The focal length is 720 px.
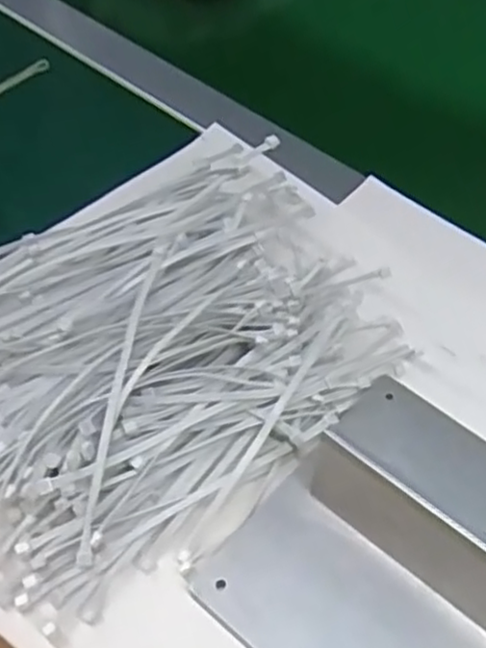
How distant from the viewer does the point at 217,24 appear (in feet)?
2.092

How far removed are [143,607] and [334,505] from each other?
0.294ft

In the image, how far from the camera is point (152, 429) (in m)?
0.325

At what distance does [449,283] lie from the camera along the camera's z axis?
0.397 m

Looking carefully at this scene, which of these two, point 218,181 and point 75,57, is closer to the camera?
point 218,181

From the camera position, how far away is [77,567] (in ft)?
0.993

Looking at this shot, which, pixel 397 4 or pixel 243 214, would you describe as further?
pixel 397 4

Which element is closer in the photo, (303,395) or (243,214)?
(303,395)

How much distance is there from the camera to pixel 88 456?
0.312 m

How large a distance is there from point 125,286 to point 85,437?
0.274ft

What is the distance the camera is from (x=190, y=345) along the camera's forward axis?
343mm

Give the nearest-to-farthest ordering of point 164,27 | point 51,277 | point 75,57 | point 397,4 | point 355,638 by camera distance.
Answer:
point 355,638, point 51,277, point 75,57, point 164,27, point 397,4

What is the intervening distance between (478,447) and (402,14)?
0.867m

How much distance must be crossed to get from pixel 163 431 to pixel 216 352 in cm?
4.5

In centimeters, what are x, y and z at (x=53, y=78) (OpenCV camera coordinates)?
(-13.3, -17.4, 52.9)

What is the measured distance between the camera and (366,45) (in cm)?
101.2

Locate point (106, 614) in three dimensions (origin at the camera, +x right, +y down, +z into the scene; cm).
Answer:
(-5.6, 12.1, 29.8)

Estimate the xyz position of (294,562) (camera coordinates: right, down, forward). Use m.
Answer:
(0.022, 0.100, 0.296)

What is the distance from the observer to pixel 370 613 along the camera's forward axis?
279 mm

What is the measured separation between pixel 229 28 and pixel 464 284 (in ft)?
1.238

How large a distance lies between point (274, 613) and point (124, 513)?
0.079 meters

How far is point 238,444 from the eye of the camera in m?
0.330

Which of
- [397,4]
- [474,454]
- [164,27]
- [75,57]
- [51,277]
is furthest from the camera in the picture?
[397,4]
